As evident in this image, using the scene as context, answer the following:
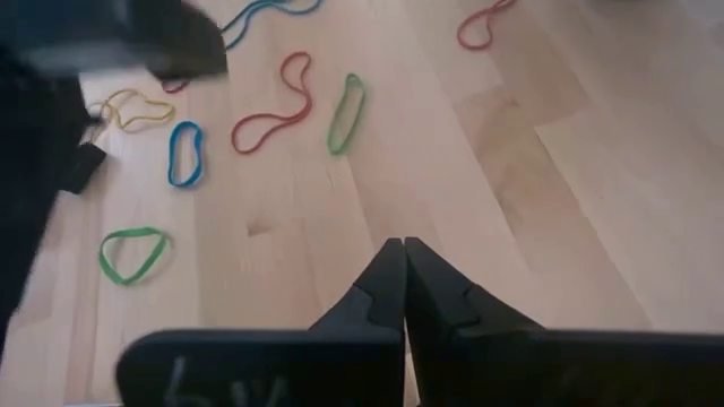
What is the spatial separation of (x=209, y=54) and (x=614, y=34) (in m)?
0.314

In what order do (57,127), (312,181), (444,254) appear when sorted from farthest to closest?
(312,181) > (444,254) > (57,127)

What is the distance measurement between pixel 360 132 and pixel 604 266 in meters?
0.198

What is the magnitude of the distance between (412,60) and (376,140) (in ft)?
0.285

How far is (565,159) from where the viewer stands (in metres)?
0.258

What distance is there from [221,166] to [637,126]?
329 millimetres

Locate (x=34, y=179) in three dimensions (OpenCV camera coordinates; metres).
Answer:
(-0.117, -0.008, 0.131)

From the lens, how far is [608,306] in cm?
21.6

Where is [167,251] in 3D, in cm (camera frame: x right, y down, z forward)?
(-16.0, 4.2, 30.7)

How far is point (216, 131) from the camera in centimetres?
34.9

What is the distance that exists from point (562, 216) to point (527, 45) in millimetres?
152

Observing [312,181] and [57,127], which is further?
[312,181]

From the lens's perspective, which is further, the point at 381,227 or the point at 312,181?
the point at 312,181

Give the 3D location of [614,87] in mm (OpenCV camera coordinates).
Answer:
(190, -85, 271)

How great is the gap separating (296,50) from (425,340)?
0.351 m

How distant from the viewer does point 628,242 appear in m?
0.228

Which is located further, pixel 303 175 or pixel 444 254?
pixel 303 175

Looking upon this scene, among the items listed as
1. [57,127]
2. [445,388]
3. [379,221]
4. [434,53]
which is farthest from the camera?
[434,53]

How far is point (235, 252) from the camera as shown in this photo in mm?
291

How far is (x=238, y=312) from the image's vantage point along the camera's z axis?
0.270 m

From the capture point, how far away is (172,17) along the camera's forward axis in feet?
0.340

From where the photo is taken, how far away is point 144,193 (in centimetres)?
33.9

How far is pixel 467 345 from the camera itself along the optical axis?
0.182ft
